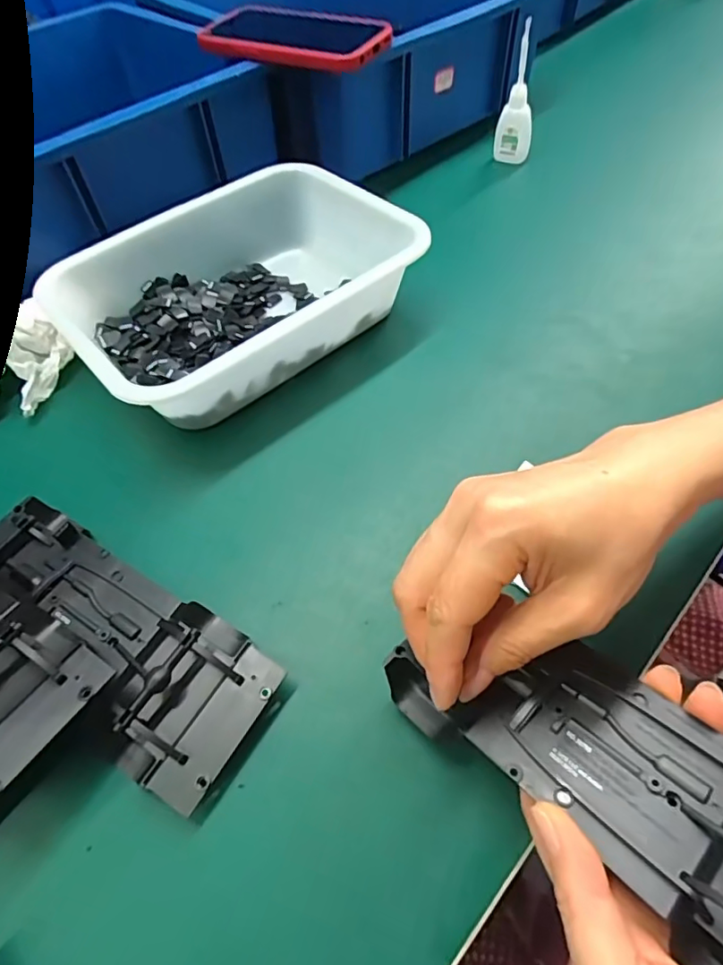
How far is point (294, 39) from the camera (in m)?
0.46
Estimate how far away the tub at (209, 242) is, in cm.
40.0
